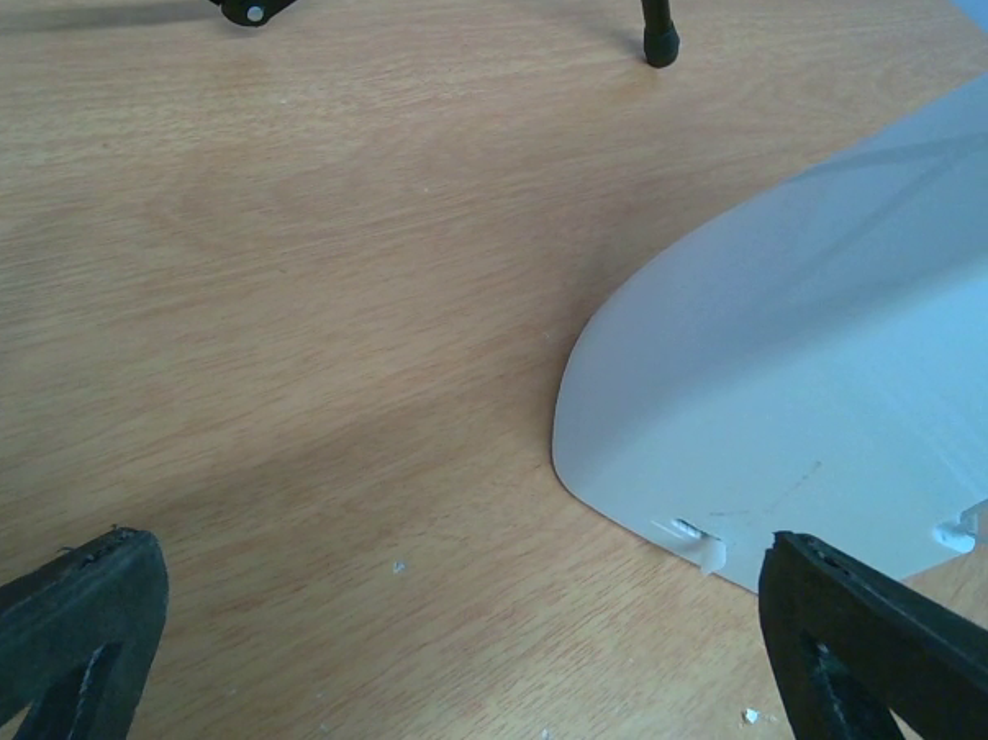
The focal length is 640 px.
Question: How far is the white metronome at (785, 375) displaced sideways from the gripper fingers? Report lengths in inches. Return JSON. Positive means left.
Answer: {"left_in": -3.0}

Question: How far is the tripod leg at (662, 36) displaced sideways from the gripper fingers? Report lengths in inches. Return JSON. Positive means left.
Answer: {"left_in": -4.0}

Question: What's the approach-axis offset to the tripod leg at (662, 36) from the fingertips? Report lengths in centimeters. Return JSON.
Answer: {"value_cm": 30.1}

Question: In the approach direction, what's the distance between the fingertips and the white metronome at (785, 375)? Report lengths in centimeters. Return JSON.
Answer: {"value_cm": 6.2}

